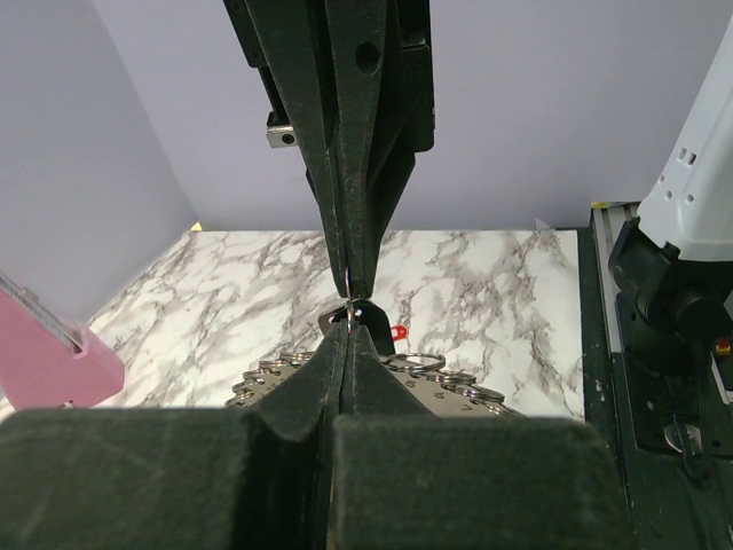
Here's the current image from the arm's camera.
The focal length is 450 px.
Q1. Give me the depth of point (381, 283). A rough figure will do.
A1. 629 millimeters.

Q2. Tell me how far it is between point (364, 314) and point (381, 283). A rough figure will do.
A2. 455 millimeters.

Q3. Is the separation between point (523, 178) and the camera under 300 millimeters? Write 1 for yes and 0 for no.
A3. 0

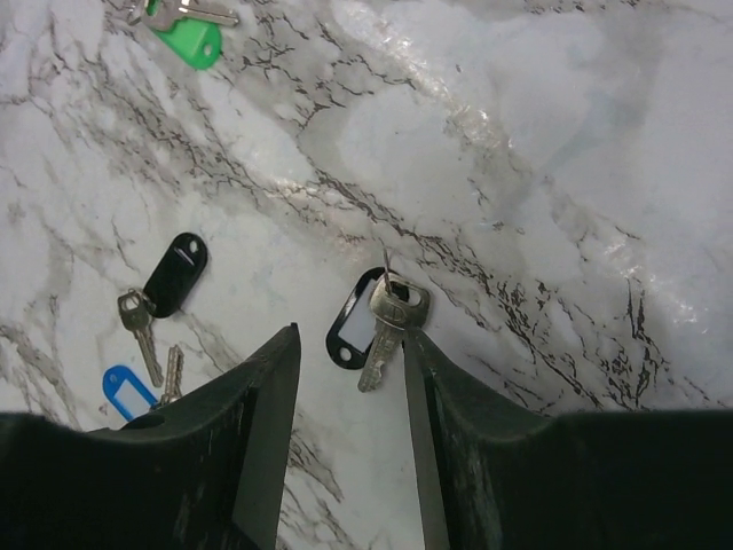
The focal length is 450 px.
Q4. Give me the depth of point (509, 392). A rough figure will do.
A4. 172 millimeters.

Q5. Tell me how far it is between point (300, 196) and point (280, 182). A rough figure will do.
A5. 12 millimeters.

Q6. Is the separation between point (300, 196) and the camera under 79 millimeters? Write 1 for yes and 0 for no.
A6. 0

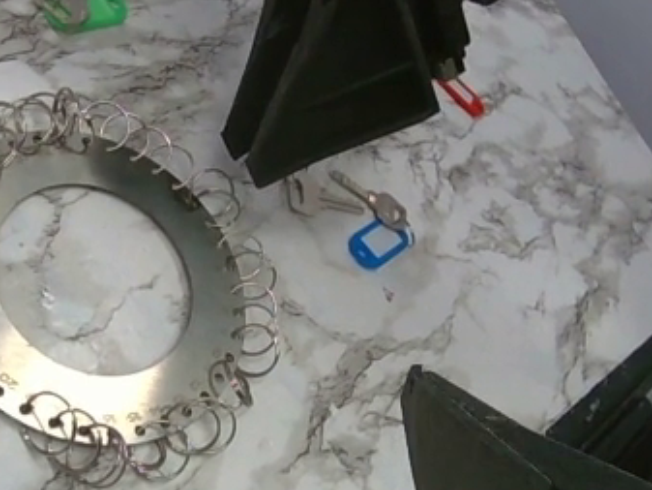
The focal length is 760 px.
Q7. Give me the depth of point (122, 31). A rough figure will do.
A7. 377 millimeters.

Q8. Tell me how far it is between point (64, 264) and point (567, 229). A rough figure will do.
A8. 384 millimeters.

Q9. Is the separation between point (111, 258) and the camera under 390 millimeters? Write 1 for yes and 0 for no.
A9. 1

